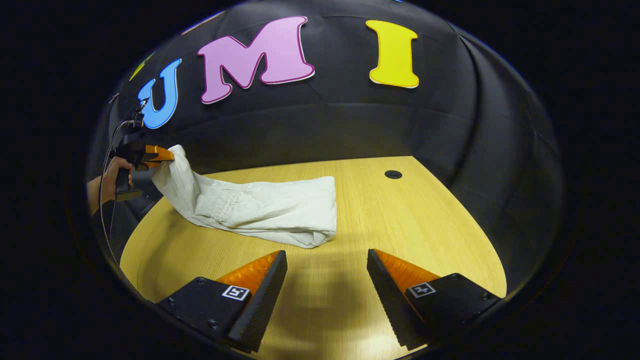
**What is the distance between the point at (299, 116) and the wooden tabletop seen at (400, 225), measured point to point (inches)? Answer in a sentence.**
The straight-line distance between the point at (299, 116) and the wooden tabletop seen at (400, 225) is 16.8 inches.

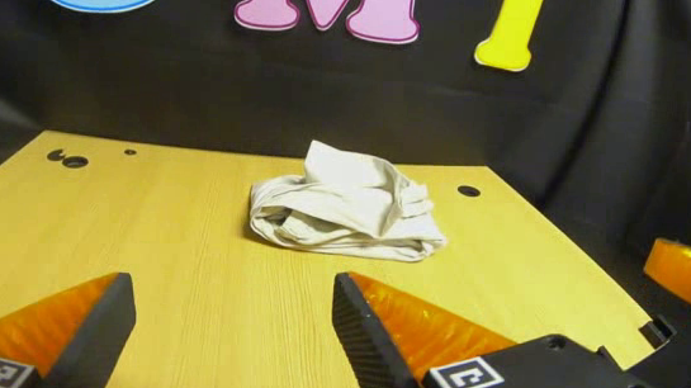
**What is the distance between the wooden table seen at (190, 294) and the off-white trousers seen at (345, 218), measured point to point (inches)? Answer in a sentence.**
The straight-line distance between the wooden table seen at (190, 294) and the off-white trousers seen at (345, 218) is 10.2 inches.

